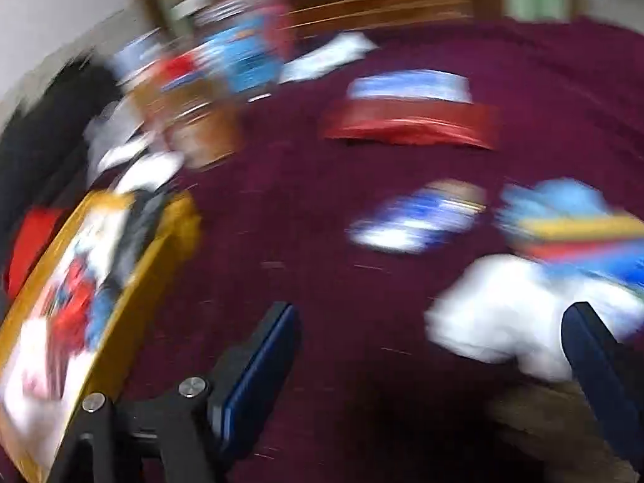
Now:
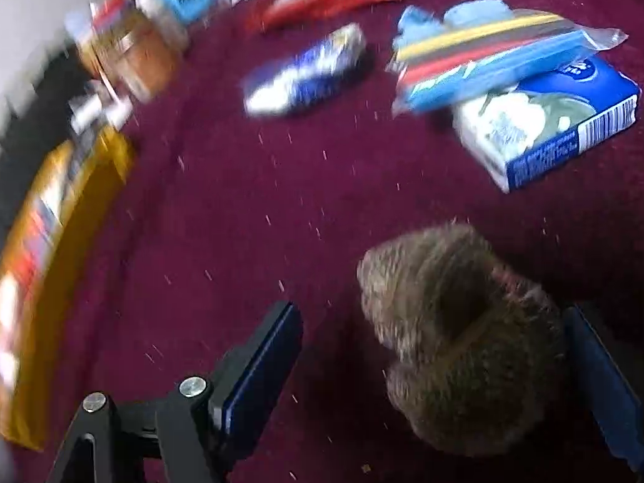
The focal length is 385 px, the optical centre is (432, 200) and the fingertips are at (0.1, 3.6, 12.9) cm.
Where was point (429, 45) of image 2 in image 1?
[551, 231]
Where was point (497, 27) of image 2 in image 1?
[603, 228]
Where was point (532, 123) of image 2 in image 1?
[619, 304]
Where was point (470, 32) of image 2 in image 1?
[584, 230]
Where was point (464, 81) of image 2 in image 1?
[577, 266]
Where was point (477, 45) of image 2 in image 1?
[592, 245]
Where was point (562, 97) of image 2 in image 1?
[638, 286]
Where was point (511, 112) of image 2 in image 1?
[604, 292]
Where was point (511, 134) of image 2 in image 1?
[606, 310]
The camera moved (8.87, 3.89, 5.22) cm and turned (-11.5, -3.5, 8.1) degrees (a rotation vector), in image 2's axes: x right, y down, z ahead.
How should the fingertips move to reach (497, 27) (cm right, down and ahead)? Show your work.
Same point in image 1: (603, 228)
Lens distortion: too large to triangulate
Estimated depth ≈ 15.7 cm
Right of the camera ≈ 2.9 cm
Down from the camera ≈ -7.7 cm
From the fingertips = (right, down, depth) − fingertips = (2.9, -7.7, 15.7) − (0.1, 3.6, 12.9) = (2.8, -11.3, 2.8) cm
Between the fingers? no
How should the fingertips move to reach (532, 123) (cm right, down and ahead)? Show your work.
Same point in image 1: (619, 304)
Lens distortion: too large to triangulate
Estimated depth ≈ 14.2 cm
Right of the camera ≈ 3.8 cm
Down from the camera ≈ -3.0 cm
From the fingertips = (right, down, depth) − fingertips = (3.8, -3.0, 14.2) − (0.1, 3.6, 12.9) = (3.7, -6.6, 1.3) cm
Between the fingers? no
